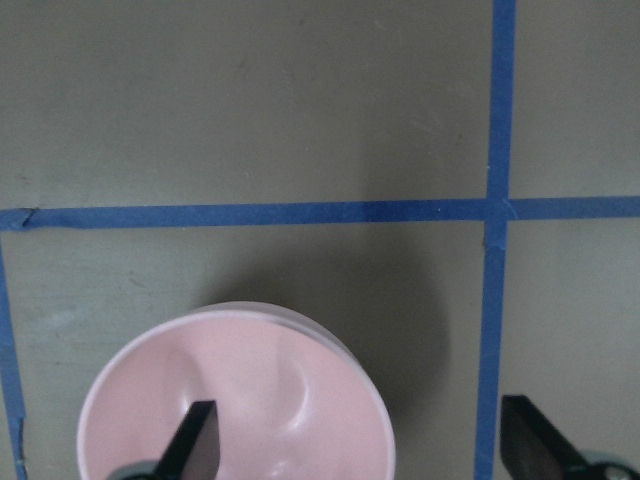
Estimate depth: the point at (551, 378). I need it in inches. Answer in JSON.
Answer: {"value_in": 9.0}
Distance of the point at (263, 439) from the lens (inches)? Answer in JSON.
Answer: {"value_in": 9.0}
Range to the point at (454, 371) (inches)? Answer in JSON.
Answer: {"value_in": 8.9}
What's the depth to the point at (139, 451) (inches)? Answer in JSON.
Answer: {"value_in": 8.0}
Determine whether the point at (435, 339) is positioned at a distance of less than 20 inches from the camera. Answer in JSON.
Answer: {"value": true}
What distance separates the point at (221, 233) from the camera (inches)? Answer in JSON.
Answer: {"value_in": 8.4}
